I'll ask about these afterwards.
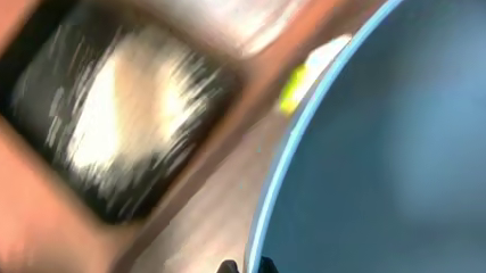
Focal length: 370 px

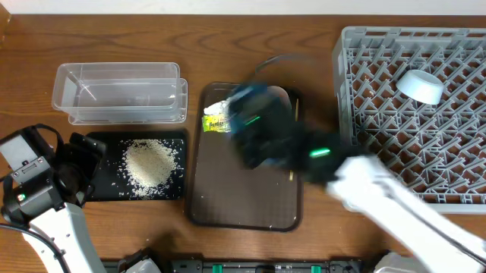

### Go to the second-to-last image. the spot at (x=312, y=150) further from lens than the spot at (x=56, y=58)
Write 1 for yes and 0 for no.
0

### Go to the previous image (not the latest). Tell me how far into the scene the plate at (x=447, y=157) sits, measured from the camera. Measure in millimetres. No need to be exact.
131

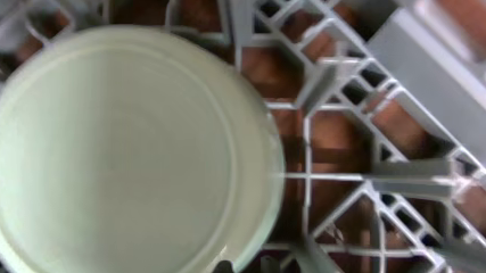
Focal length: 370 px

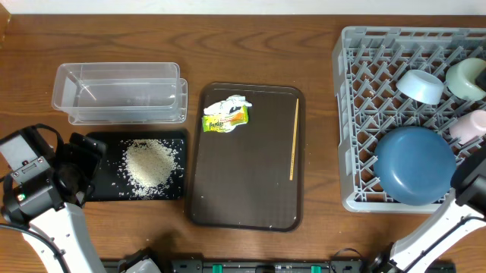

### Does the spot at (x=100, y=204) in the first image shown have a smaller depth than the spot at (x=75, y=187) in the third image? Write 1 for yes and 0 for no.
0

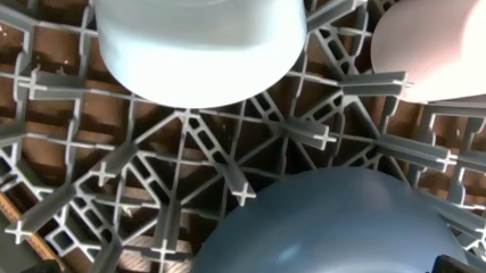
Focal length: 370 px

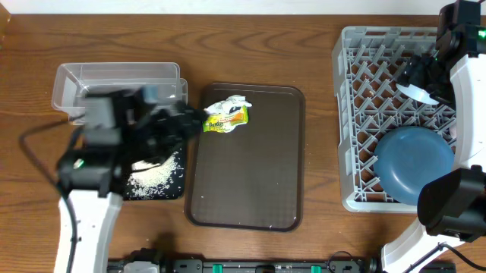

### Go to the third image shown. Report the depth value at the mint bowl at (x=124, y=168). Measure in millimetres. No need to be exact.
134

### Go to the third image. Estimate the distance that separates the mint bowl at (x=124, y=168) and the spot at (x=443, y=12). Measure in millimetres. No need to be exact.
142

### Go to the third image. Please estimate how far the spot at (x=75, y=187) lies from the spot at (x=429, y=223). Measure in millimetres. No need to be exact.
170

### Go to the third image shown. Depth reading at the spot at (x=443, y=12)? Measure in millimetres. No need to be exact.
154

